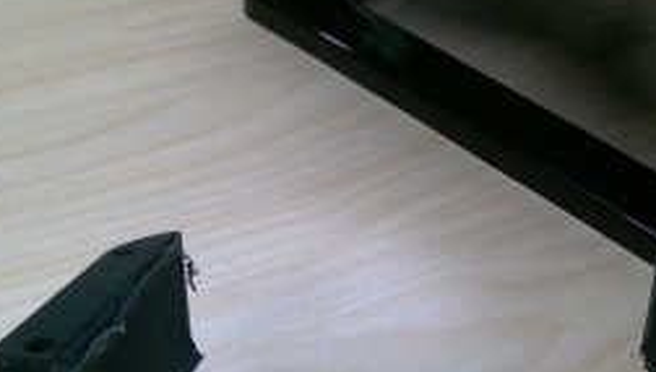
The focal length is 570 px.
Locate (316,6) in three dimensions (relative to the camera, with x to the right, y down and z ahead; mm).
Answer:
(-4, -77, 251)

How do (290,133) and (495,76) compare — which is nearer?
(290,133)

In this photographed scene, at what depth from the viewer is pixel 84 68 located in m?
0.238

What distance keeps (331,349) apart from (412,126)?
98 millimetres

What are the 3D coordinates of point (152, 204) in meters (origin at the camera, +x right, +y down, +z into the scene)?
(-0.060, 0.007, 0.199)

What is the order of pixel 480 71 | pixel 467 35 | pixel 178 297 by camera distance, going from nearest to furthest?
pixel 178 297 < pixel 480 71 < pixel 467 35

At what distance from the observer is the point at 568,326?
174mm

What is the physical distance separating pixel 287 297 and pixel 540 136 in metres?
0.112

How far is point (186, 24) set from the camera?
0.843 ft

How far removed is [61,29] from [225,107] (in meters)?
0.084

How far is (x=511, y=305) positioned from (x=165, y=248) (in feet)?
0.415

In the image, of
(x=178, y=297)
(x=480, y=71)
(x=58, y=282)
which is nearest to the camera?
(x=178, y=297)

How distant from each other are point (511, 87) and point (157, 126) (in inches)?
5.72

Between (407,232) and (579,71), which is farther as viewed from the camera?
(579,71)

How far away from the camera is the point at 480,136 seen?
0.213 m

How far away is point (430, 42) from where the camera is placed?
0.256m

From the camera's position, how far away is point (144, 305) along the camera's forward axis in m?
0.080

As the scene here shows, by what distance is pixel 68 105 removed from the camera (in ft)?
0.739

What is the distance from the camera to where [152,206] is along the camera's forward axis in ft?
0.650

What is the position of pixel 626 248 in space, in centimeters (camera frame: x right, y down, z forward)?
(10.6, 2.2, 19.2)

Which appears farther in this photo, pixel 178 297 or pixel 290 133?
pixel 290 133

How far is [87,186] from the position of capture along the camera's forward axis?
0.664 feet
